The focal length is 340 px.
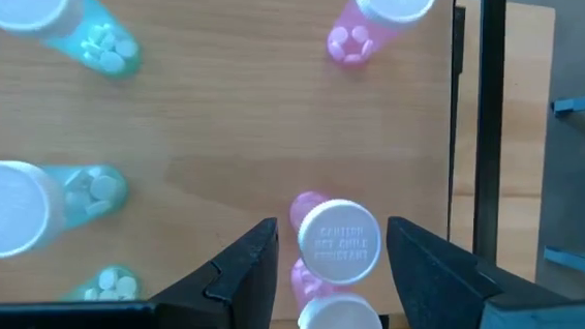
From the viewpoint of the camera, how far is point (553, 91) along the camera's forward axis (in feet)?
4.24

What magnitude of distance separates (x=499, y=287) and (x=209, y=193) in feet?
0.42

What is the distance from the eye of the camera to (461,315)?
64 millimetres

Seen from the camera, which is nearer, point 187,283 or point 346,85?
point 187,283

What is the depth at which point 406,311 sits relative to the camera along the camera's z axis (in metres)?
0.09

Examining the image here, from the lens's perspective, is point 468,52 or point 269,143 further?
point 468,52

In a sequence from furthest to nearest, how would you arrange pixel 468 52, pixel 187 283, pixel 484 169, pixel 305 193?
pixel 468 52 → pixel 305 193 → pixel 484 169 → pixel 187 283

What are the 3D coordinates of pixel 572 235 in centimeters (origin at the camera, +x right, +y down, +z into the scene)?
(114.3, 28.9, 130.1)

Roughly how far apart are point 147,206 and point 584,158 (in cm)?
170.5

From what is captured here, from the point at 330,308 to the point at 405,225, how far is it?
0.115ft

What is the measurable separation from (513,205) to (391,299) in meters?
0.25

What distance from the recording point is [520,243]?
34.0cm

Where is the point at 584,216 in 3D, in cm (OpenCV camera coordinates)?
(119.8, 21.4, 130.5)

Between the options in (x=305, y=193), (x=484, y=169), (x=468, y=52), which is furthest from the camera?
(x=468, y=52)

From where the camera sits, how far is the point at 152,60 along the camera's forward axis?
0.521ft

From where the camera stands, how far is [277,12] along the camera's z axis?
0.537 feet

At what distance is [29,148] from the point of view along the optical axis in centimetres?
15.3

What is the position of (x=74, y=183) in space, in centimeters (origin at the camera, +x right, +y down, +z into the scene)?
(-8.8, 0.8, 13.8)

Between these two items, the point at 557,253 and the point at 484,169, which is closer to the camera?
the point at 484,169

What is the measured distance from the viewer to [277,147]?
0.16 m

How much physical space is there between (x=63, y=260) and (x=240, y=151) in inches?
3.70

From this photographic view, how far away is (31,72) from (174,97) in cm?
6.3

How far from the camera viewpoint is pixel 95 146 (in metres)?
0.16
